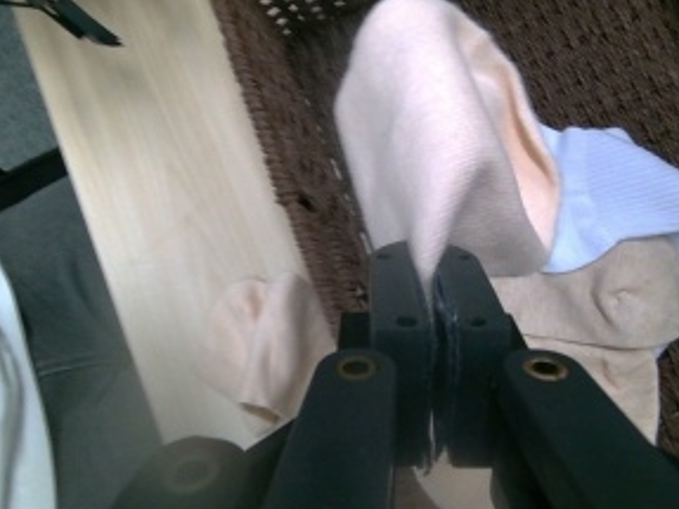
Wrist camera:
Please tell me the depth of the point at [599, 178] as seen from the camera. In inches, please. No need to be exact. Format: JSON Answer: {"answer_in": 11}
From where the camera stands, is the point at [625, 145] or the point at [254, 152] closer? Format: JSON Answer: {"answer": "point at [625, 145]"}
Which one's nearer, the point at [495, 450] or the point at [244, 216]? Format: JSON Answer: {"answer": "point at [495, 450]"}
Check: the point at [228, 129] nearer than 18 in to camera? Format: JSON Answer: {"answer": true}
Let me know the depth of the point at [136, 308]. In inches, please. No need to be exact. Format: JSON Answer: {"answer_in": 14}
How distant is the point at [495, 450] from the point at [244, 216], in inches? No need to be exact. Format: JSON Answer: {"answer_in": 12}
